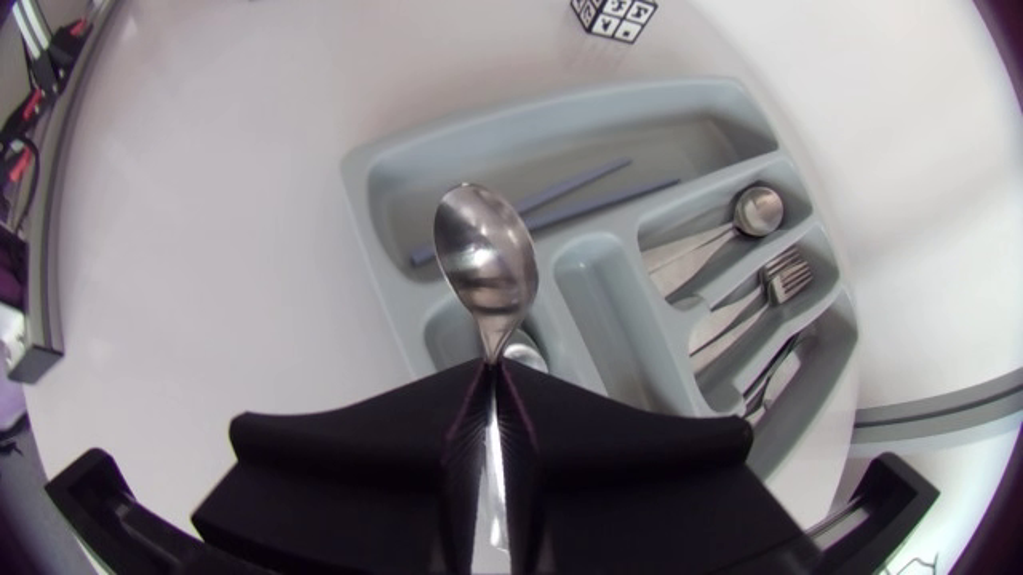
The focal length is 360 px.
the spoon seen at [481, 233] vs the fork seen at [787, 273] nearer camera: The spoon
the spoon seen at [481, 233] longest dimension: 4 centimeters
